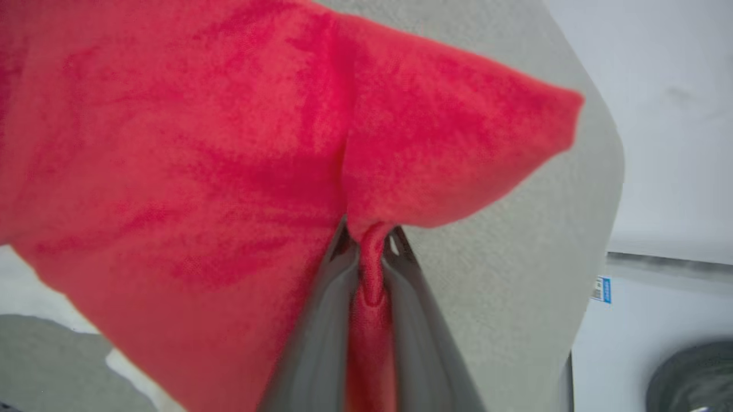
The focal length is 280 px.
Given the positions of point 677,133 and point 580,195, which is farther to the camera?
point 677,133

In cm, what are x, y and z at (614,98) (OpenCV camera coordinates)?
(43.5, -18.5, 47.4)

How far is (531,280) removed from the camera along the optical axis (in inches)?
9.42

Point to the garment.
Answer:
(200,143)

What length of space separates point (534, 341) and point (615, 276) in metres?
0.71

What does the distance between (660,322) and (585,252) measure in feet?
2.11

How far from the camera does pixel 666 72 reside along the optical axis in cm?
40.0

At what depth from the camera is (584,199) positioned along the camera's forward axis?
27.8cm

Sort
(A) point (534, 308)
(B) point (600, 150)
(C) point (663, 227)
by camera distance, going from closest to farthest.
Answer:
(A) point (534, 308) < (B) point (600, 150) < (C) point (663, 227)

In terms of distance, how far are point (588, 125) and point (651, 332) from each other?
27.96 inches

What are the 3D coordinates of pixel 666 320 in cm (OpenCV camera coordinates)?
(71.1, 27.5, 62.4)

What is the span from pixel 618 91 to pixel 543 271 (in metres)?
0.43

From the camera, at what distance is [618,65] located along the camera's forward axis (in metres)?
0.43

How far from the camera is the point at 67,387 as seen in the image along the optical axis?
124mm

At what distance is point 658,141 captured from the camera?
0.49m

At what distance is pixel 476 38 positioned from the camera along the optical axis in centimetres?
20.8

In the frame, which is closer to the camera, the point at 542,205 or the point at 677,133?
the point at 542,205

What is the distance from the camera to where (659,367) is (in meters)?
0.62
